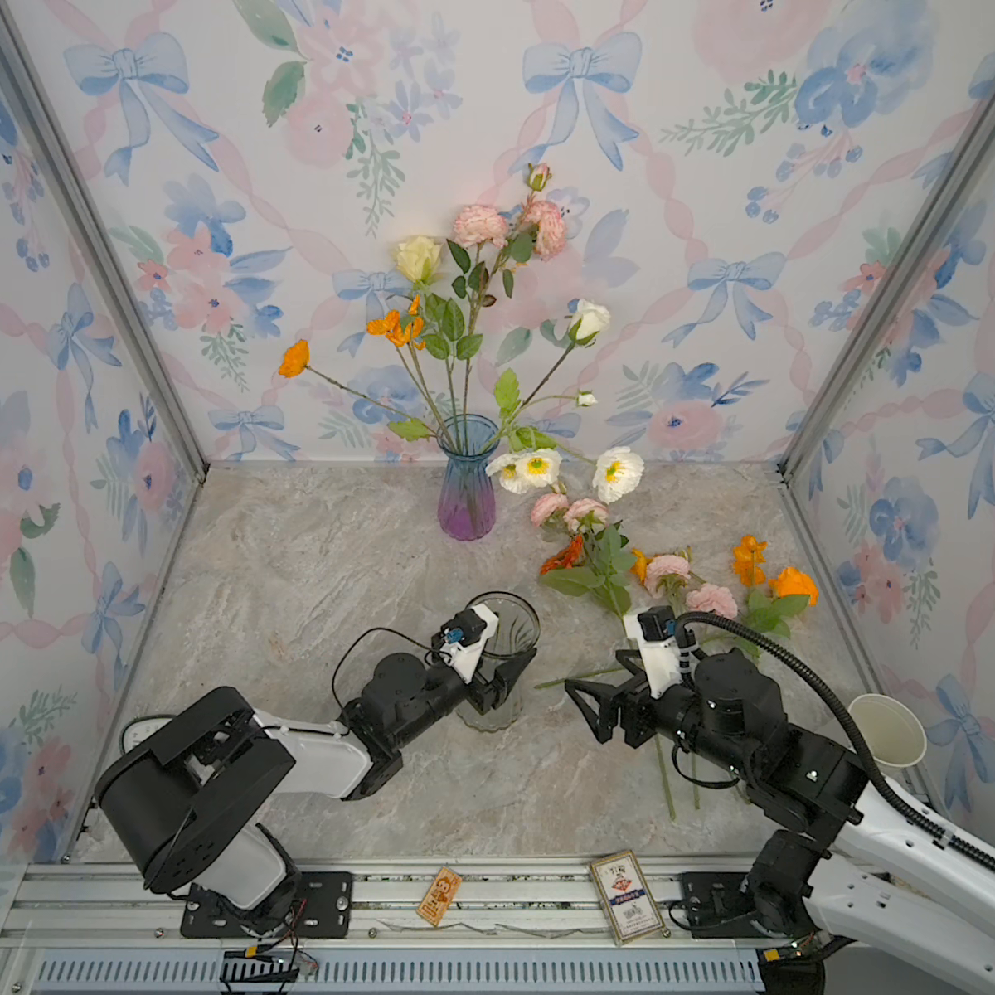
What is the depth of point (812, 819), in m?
0.54
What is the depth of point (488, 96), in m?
0.79
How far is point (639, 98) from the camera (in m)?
0.79
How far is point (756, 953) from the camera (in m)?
0.73
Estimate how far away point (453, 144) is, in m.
0.83
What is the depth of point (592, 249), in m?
0.94
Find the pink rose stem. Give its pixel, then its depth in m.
(483, 241), 0.854 m
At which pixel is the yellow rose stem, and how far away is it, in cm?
(419, 259), 89.2 cm
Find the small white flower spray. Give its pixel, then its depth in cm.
(535, 458), 68.4 cm
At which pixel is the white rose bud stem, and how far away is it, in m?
(589, 319), 0.836 m
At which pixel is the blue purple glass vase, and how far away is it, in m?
(468, 495), 1.051 m
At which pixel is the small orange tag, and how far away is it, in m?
(443, 889), 0.759 m
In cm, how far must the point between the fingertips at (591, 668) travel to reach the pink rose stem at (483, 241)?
58.9
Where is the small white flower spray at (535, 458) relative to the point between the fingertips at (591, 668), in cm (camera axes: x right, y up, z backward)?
-7.8, 24.9, 7.2
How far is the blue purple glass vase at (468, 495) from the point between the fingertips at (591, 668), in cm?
40.0
